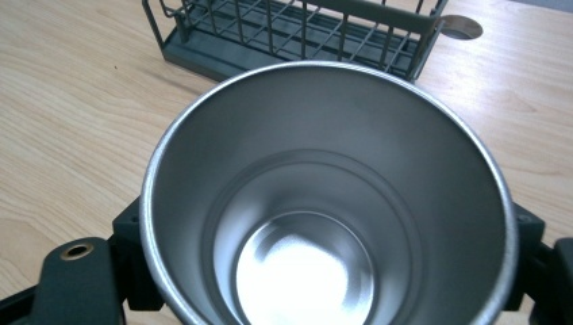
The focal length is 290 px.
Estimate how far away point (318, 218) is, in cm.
11.2
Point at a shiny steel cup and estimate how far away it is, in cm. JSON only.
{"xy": [327, 206], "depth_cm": 10.8}
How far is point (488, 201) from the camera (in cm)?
6.3
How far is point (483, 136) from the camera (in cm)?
23.3
